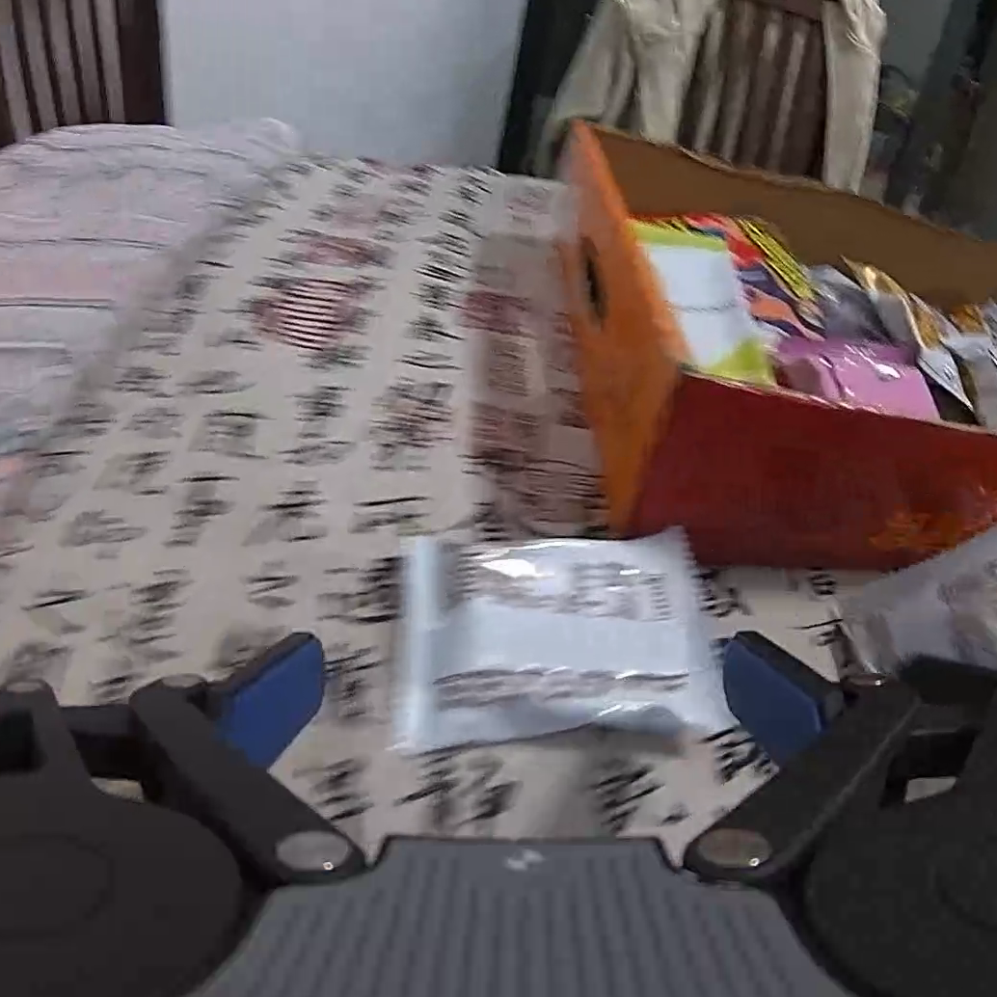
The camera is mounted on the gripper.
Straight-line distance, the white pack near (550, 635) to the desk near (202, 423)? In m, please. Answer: ~0.139 metres
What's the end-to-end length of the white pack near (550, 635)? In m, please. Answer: Maybe 0.083 metres.
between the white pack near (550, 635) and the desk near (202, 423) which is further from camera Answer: Farther: the desk
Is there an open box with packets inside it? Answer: Yes, an open box on the right holds several colourful packets.
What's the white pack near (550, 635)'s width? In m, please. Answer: 0.051 metres wide.
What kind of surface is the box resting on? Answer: A table with a patterned cloth
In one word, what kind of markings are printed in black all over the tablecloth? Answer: Characters
